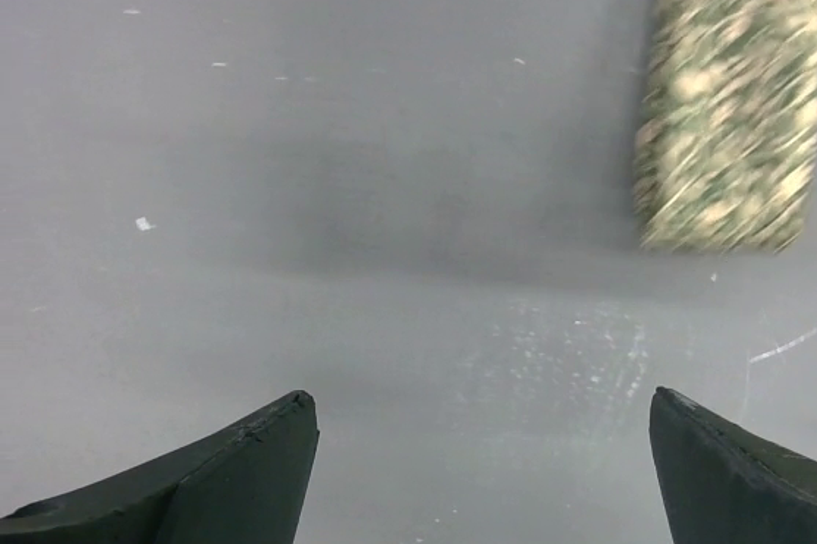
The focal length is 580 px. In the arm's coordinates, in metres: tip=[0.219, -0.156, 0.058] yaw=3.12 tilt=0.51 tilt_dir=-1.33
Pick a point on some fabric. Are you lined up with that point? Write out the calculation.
Fabric: at (741, 47)
Where the gripper would land: (502, 336)
Error right in the picture ≈ 0.061 m
Error up in the picture ≈ 0.085 m
Picture right, in the arm's axes = (cos(yaw), sin(yaw)) = (cos(3.12), sin(3.12)) = (-1.000, 0.022)
Picture up, in the arm's axes = (-sin(yaw), cos(yaw)) = (-0.022, -1.000)
Move = error right × picture right + error up × picture up = 0.061 × (-1.000, 0.022) + 0.085 × (-0.022, -1.000) = (-0.063, -0.084) m
Goal = tip + move = (0.219, -0.156) + (-0.063, -0.084) = (0.156, -0.240) m
Distance to move = √((-0.063)² + (-0.084)²) = 0.105 m
Lined up (within 0.02 m)? 0.105 ≥ 0.02, so no
